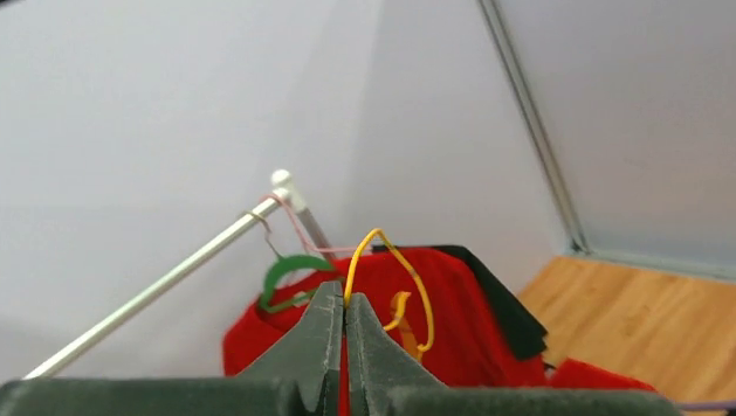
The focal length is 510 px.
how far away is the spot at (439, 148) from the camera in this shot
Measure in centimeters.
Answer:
About 102.8 centimeters
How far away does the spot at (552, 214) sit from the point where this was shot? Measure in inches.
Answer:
About 48.0 inches
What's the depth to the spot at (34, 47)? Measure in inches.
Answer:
About 25.9 inches
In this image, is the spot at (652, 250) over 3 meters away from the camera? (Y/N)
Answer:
N
